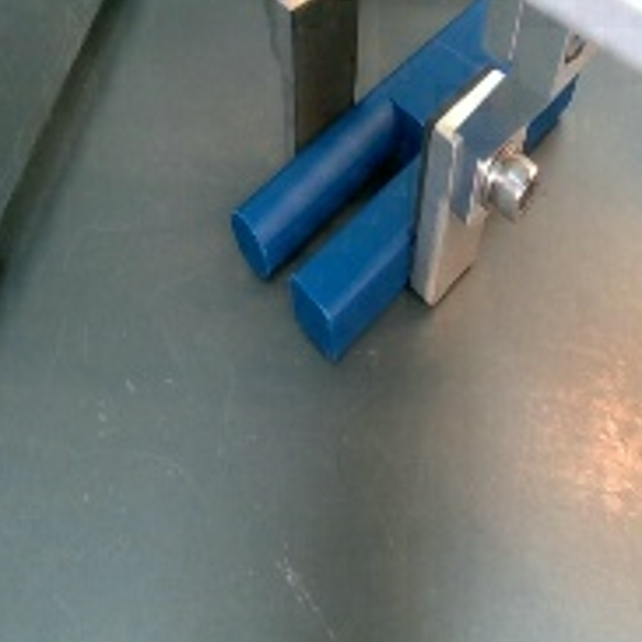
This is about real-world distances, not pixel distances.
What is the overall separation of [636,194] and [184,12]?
0.520 ft

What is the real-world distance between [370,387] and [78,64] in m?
0.135

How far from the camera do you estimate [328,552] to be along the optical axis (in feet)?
0.377

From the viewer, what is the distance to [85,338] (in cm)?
14.1

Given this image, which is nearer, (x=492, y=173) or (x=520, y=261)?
(x=492, y=173)

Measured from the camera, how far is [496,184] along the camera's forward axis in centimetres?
12.0

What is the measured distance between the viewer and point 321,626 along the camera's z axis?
0.357 ft

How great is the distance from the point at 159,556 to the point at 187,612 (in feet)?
0.036

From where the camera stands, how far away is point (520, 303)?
139 mm

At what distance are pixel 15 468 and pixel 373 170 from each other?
11.2 centimetres

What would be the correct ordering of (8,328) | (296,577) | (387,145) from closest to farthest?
(296,577) → (8,328) → (387,145)

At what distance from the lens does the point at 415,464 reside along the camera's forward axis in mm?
122

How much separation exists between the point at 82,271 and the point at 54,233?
0.015 meters

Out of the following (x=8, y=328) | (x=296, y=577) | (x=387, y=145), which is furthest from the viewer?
(x=387, y=145)

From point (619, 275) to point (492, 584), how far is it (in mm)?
73

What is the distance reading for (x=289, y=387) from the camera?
132mm

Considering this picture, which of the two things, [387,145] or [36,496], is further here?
[387,145]

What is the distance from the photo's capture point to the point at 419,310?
5.50 inches

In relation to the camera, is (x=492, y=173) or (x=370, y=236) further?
(x=370, y=236)

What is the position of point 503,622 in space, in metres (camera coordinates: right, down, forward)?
(0.036, 0.045, 0.107)

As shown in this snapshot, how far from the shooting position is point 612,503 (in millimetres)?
116

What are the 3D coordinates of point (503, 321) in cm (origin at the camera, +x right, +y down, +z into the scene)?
(4.6, 0.0, 13.7)

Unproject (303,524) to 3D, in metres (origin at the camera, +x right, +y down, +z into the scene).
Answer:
(-0.004, 0.033, 0.118)
